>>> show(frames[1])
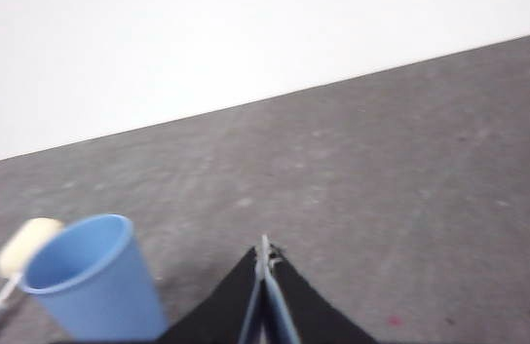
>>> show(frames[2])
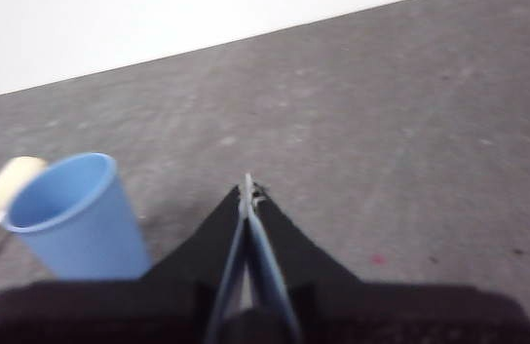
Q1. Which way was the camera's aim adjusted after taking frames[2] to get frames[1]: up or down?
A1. Up.

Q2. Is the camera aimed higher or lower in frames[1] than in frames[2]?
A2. Higher.

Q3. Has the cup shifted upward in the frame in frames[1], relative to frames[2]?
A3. No.

